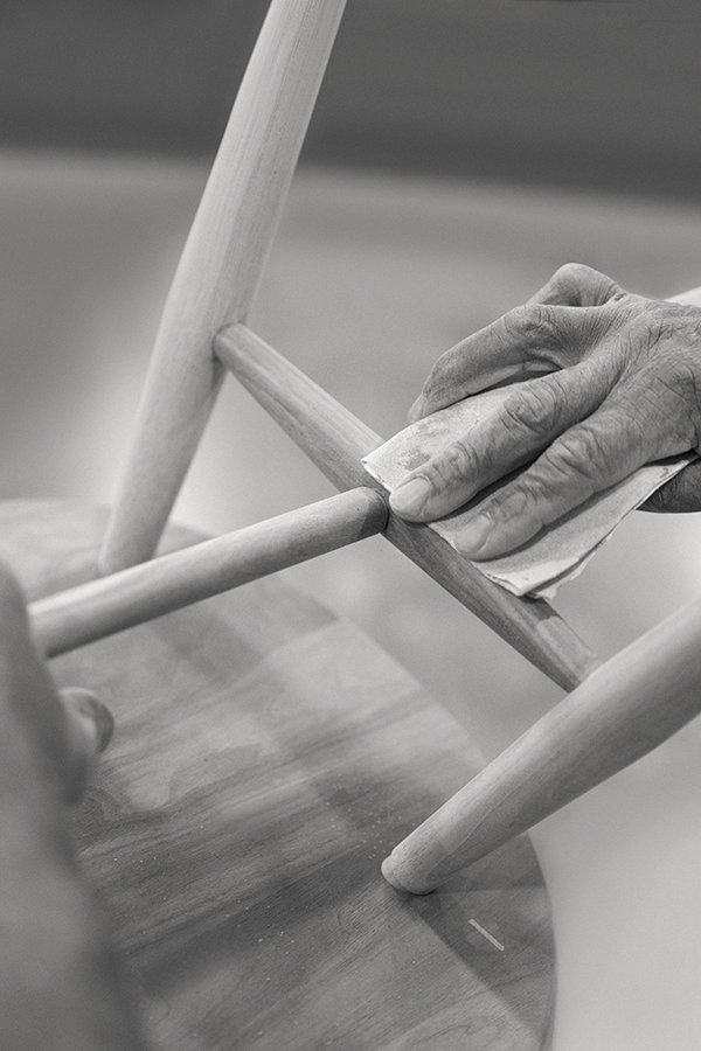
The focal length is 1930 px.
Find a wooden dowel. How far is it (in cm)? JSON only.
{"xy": [415, 542], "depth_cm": 79.0}
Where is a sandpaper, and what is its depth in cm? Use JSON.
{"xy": [555, 538], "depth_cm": 76.1}
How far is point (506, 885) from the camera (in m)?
0.851
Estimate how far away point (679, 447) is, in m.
0.785
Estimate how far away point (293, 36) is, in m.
0.869
